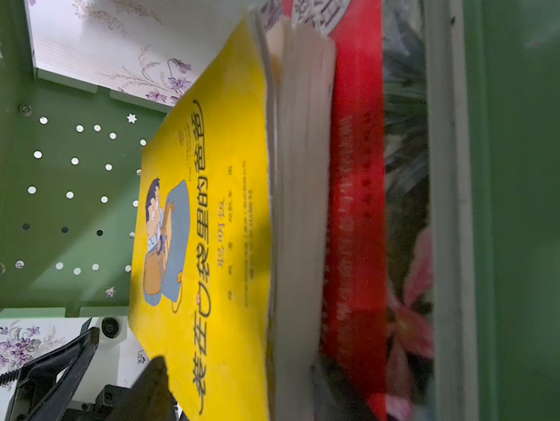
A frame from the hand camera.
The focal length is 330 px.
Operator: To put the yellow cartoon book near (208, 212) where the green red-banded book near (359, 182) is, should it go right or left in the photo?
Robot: right
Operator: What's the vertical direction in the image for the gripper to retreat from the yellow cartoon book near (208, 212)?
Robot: down
